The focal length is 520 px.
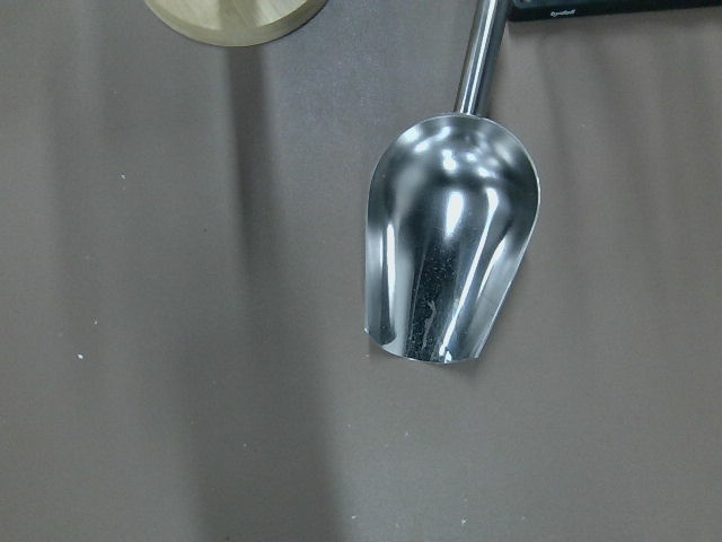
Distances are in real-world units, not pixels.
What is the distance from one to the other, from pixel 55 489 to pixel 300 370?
172mm

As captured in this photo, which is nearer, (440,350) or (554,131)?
(440,350)

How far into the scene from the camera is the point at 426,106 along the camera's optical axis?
1.131ft

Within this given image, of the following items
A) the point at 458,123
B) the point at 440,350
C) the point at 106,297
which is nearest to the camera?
the point at 458,123

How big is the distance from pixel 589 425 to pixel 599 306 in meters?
0.075

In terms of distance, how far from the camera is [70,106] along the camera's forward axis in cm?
34.8

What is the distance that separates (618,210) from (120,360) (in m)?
0.335

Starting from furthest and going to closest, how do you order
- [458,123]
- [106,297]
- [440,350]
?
1. [106,297]
2. [440,350]
3. [458,123]

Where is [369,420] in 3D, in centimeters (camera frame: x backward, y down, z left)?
(-33.0, 9.6, -0.4)

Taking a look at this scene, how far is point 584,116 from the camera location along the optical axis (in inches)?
13.42

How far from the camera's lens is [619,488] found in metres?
0.324

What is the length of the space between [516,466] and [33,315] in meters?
0.324

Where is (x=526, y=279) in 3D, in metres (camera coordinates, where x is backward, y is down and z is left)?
(-0.335, 0.007, -0.105)

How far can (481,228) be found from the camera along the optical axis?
1.013ft

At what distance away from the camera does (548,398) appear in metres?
0.329

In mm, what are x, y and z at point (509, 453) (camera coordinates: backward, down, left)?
(-327, 115, -92)

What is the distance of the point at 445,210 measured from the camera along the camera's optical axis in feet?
1.017

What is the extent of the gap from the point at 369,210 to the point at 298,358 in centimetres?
10.6

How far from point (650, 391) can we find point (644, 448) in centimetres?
3.6

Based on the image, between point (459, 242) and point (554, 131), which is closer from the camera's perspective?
point (459, 242)

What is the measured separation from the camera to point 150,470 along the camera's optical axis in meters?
0.330

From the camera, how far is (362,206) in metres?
0.341

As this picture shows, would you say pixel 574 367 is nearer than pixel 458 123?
No
